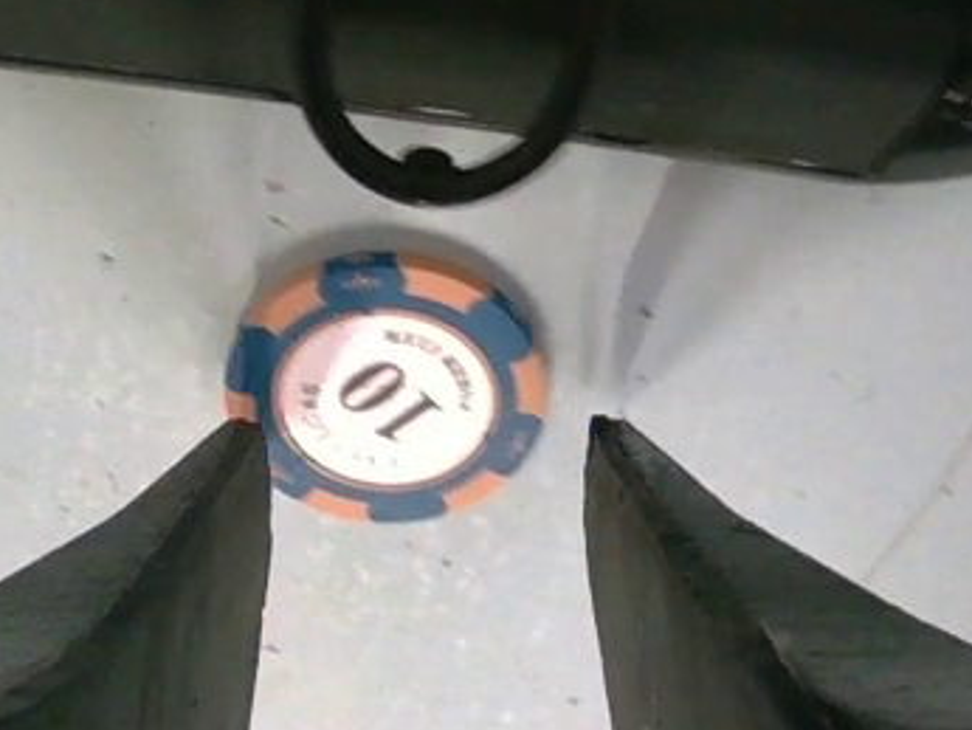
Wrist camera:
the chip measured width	40 mm
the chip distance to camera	150 mm
